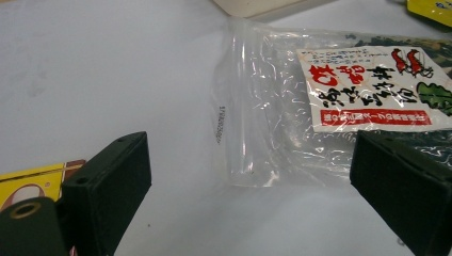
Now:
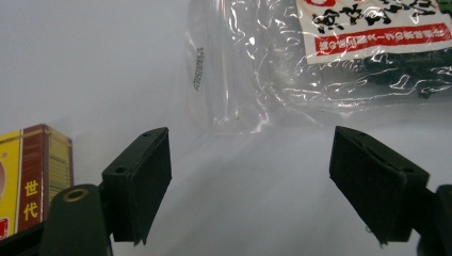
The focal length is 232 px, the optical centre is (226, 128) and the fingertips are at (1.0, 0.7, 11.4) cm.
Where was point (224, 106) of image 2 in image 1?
[240, 160]
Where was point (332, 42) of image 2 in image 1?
[334, 115]
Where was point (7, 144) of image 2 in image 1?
[50, 175]
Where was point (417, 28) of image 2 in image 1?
[403, 112]
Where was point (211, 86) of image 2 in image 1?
[230, 141]
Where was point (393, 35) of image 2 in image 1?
[384, 116]
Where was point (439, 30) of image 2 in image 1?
[421, 116]
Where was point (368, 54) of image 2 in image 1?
[363, 129]
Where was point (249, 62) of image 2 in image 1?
[265, 124]
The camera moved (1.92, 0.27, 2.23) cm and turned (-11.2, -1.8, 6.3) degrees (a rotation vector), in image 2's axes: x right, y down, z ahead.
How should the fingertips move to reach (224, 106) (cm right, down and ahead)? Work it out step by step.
Match in image 1: (240, 160)
Lens distortion: small
With the camera's turn undone = (240, 160) rotated by (11.2, 1.8, -6.3) degrees = (248, 112)
Shift in x = 248 - 224 = 24 px
Pixels from centre = 248 - 226 = 22 px
Depth = (focal length * move right - pixels from centre * move ahead) / shift = (232 * 1.92 - 22 * 2.23) / 24 = (445.44 - 49.06) / 24 = 396.38 / 24 = 16.5 cm
Right of the camera = (x - centre x) * depth / focal length = (224 - 226) * 16.5 / 232 = -0.1 cm
Down from the camera = (y - centre y) * depth / focal length = (106 - 128) * 16.5 / 232 = -1.6 cm
Offset = (right, down, depth) - fingertips = (-0.1, -1.6, 16.5) - (1.0, 0.7, 11.4) = (-1.1, -2.3, 5.1) cm
Between the fingers? no
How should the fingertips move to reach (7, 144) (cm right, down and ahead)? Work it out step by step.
Match in image 1: (50, 175)
Lens distortion: small
With the camera's turn undone = (50, 175) rotated by (11.2, 1.8, -6.3) degrees = (69, 146)
Shift in x = 69 - 7 = 62 px
Pixels from centre = 69 - 226 = -157 px
Depth = (focal length * move right - pixels from centre * move ahead) / shift = (232 * 1.92 - (-157) * 2.23) / 62 = (445.44 - (-350.11)) / 62 = 795.55 / 62 = 12.8 cm
Right of the camera = (x - centre x) * depth / focal length = (7 - 226) * 12.8 / 232 = -12.1 cm
Down from the camera = (y - centre y) * depth / focal length = (144 - 128) * 12.8 / 232 = 0.9 cm
Offset = (right, down, depth) - fingertips = (-12.1, 0.9, 12.8) - (1.0, 0.7, 11.4) = (-13.1, 0.2, 1.4) cm
Between the fingers? no
